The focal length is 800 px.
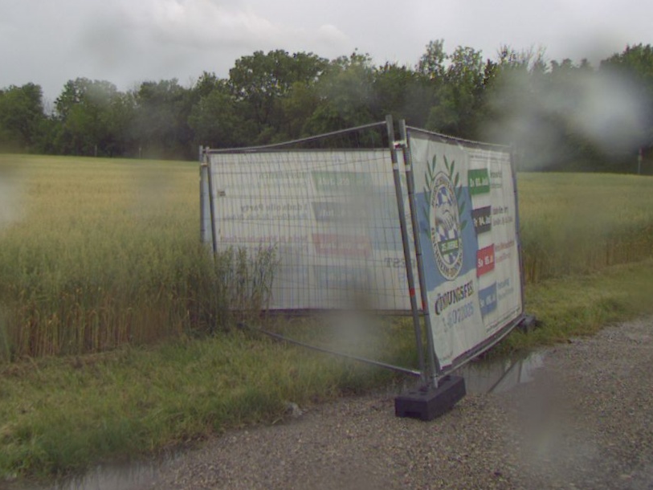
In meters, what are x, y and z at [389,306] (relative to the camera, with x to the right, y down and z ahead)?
(0.65, 0.65, 9.20)

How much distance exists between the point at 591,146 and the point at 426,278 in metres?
74.3

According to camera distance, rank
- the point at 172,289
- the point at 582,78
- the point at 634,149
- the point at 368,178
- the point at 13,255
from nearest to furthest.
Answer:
1. the point at 13,255
2. the point at 172,289
3. the point at 368,178
4. the point at 634,149
5. the point at 582,78

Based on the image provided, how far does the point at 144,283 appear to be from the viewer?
767 cm

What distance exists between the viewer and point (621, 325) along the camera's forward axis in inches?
373

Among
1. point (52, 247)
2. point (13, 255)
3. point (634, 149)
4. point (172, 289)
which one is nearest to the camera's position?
point (13, 255)

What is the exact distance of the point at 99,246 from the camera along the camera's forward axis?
25.4ft

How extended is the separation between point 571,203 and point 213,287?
11.4 metres

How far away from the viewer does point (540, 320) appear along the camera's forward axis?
9.30 metres

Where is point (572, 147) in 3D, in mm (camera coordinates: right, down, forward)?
(23105, -9182, 81251)

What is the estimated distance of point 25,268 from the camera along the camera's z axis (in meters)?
7.27

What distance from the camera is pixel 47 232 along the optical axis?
8.30m

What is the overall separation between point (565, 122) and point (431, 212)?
7961 centimetres

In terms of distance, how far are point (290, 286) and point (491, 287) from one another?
2.39 metres

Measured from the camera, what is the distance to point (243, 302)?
9.01 metres

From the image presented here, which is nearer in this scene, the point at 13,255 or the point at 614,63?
the point at 13,255

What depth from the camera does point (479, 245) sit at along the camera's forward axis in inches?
287

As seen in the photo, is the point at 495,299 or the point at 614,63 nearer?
the point at 495,299

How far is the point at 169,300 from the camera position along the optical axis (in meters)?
7.96

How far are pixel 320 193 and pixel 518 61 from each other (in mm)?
78188

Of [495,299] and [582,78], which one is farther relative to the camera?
[582,78]

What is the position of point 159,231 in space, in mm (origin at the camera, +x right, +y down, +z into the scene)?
(-1793, -132, 8413)

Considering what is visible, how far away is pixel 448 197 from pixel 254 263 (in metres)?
3.00
